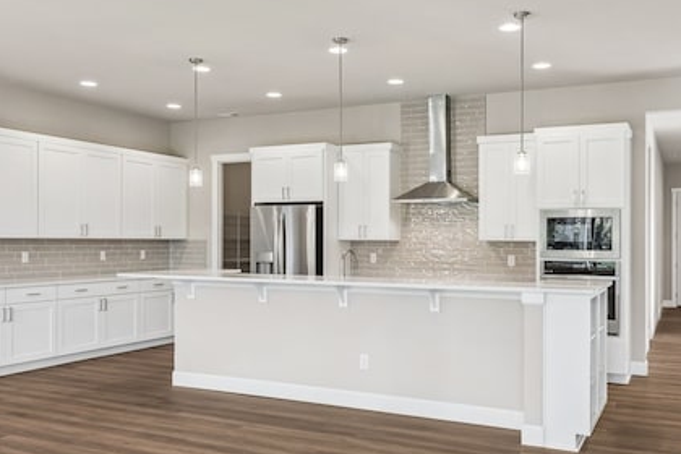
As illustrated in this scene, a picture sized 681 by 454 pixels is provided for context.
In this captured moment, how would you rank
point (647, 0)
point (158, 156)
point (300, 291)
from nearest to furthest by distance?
point (647, 0)
point (300, 291)
point (158, 156)

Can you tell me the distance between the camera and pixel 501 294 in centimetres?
460

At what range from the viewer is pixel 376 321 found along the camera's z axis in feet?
16.8

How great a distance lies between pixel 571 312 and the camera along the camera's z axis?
4191 mm

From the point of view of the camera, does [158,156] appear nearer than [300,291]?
No

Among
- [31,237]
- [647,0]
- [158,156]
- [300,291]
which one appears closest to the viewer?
[647,0]

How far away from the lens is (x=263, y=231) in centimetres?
782

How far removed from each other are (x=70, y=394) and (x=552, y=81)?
5.18m

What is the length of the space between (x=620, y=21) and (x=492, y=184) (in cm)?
243

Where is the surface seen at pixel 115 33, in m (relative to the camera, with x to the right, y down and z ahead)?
(-1.69, -1.46, 5.19)

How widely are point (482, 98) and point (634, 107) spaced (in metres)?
1.53

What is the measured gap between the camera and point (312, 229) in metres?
7.52

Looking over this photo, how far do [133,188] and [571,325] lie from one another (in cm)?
562

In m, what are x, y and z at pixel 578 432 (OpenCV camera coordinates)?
(1.46, 1.26, 4.12)

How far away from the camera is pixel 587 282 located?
4.97 meters

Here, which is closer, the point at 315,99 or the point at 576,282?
the point at 576,282

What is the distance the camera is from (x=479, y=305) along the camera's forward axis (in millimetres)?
4721

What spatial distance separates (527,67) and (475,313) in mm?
2507

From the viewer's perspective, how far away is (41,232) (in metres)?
6.99

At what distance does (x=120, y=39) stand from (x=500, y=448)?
161 inches

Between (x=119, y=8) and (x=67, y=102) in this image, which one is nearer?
(x=119, y=8)

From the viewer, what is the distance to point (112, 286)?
752cm

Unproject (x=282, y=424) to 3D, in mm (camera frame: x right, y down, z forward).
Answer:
(-396, 1363, 4712)
